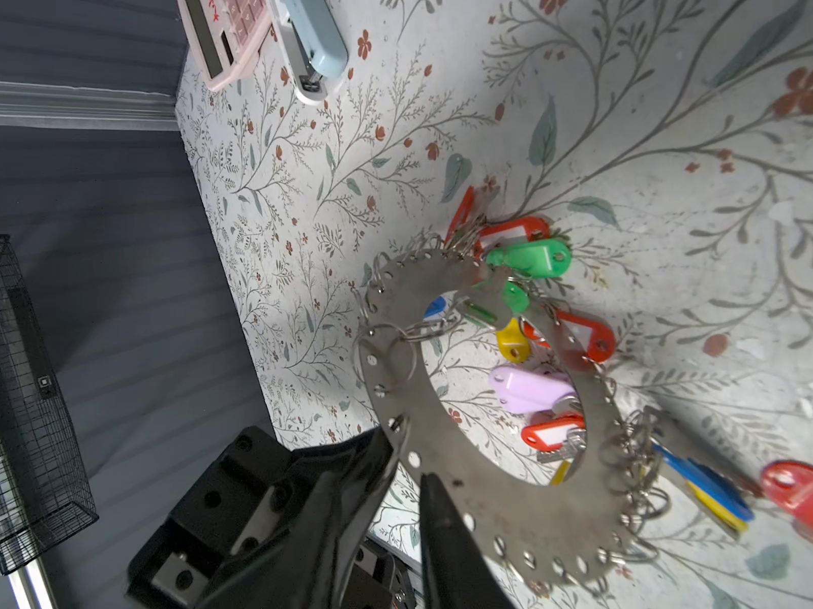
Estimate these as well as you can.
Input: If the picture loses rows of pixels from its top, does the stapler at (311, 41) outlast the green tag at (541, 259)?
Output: No
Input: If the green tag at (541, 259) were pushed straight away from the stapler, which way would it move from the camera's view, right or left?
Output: Right
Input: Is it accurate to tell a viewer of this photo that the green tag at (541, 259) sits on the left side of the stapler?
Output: No
